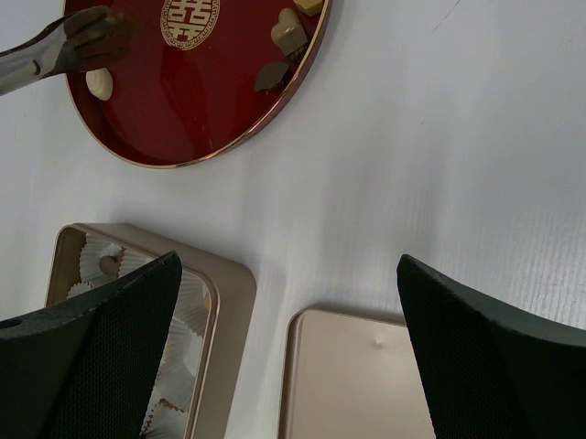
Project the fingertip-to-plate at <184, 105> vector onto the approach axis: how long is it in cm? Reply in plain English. The plate at <184, 105> is 21.4 centimetres ahead.
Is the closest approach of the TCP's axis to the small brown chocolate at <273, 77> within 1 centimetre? no
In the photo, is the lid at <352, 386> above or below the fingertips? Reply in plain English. The lid at <352, 386> appears below the fingertips in the photo.
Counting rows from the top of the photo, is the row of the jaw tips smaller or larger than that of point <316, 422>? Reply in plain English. The row number is smaller for the jaw tips.
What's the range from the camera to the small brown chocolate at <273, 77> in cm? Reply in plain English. I'd estimate 28.5 centimetres.
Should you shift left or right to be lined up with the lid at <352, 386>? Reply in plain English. Right, no doubt.
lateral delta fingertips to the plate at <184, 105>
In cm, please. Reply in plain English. 10.1 centimetres left, roughly.
